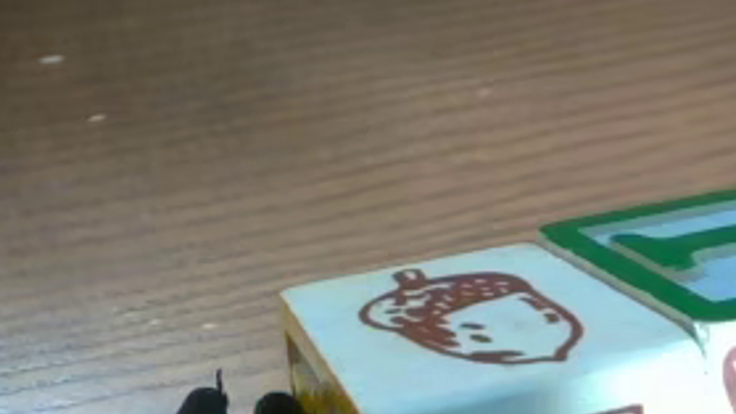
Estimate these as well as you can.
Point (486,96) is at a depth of 24.3 cm.
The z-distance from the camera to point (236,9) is 21.4 cm.
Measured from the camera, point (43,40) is 19.5 cm away.
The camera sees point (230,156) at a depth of 21.4 cm.
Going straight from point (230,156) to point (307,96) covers 2.6 cm.
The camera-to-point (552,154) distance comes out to 25.2 cm.
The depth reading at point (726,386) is 8.8 cm.
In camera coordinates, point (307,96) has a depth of 22.2 cm.
